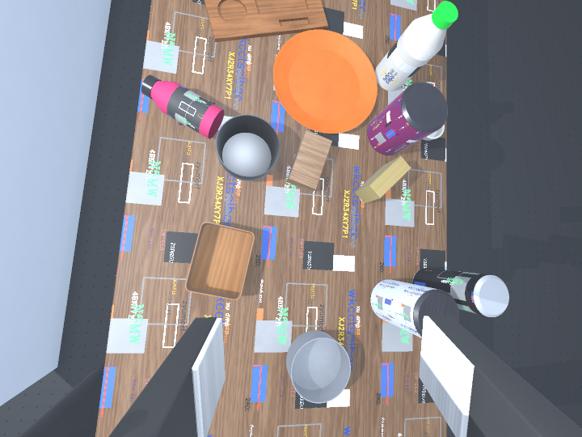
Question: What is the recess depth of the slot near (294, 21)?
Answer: 5mm

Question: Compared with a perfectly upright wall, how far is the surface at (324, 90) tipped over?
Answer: 90 degrees

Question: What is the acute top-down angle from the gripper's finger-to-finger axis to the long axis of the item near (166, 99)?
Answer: 28 degrees

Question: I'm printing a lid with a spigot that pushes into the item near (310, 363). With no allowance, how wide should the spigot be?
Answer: 85mm

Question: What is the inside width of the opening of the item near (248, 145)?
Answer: 88mm

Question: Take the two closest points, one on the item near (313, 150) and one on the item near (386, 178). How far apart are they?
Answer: 69mm

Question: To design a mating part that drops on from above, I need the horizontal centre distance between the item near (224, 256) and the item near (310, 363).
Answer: 209mm

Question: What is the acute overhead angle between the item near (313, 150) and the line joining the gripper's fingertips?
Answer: 70 degrees

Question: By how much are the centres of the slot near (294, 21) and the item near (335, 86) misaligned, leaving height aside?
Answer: 116mm

